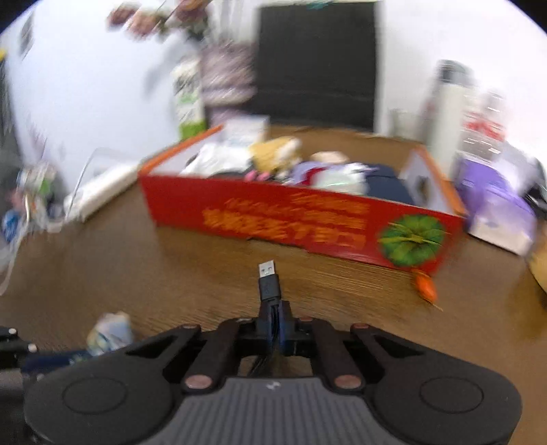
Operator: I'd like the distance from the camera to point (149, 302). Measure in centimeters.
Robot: 19.8 cm
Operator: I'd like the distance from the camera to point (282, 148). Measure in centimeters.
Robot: 33.4 cm
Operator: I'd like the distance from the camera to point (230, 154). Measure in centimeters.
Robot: 31.3 cm
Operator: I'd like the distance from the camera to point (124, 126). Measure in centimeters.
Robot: 77.5 cm
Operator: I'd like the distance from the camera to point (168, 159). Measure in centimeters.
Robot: 28.7 cm
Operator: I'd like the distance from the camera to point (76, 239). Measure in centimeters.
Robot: 27.5 cm
